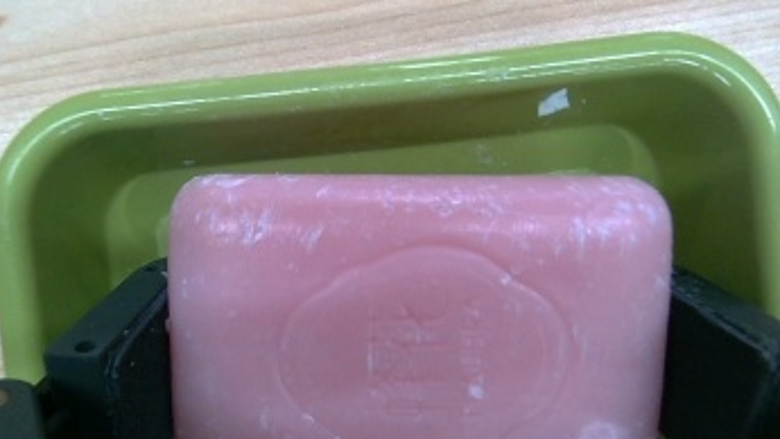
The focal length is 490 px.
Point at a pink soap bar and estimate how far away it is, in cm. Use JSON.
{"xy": [419, 317], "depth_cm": 6.7}
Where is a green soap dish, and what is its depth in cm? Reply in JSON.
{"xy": [645, 107], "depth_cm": 8.7}
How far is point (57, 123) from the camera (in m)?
0.077
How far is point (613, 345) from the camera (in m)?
0.069
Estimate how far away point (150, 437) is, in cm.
7.2
